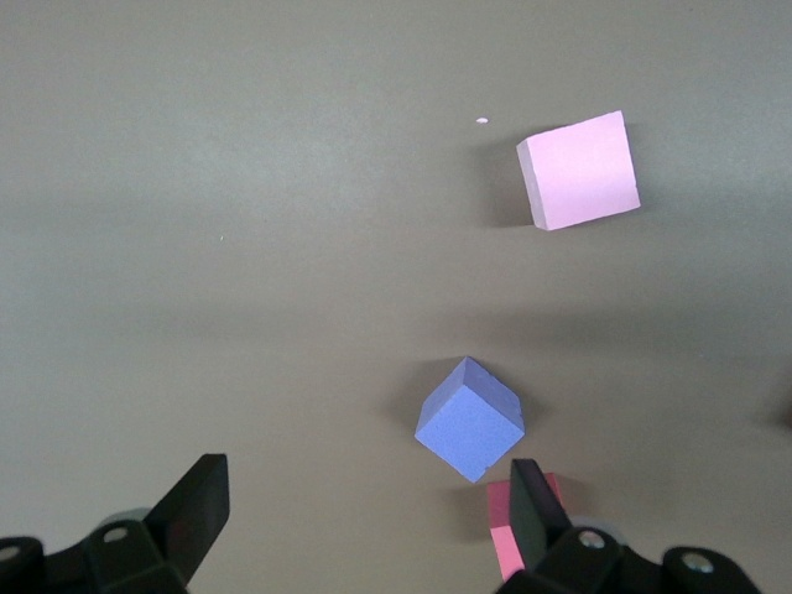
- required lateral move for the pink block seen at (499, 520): Right
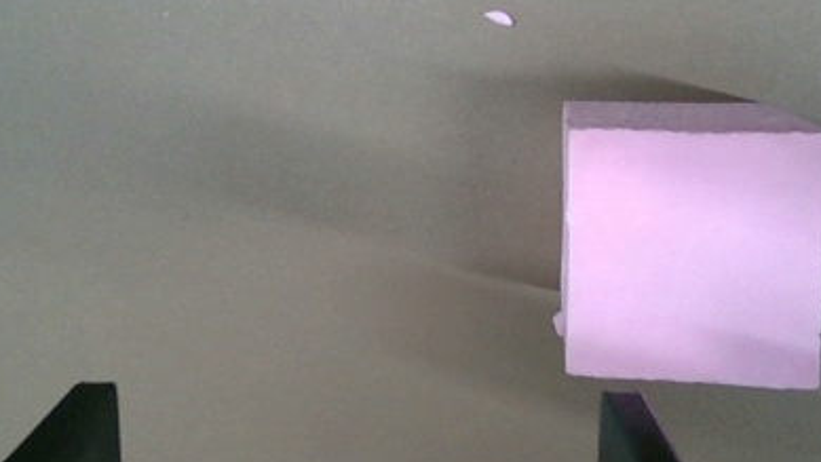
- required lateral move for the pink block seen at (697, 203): Right
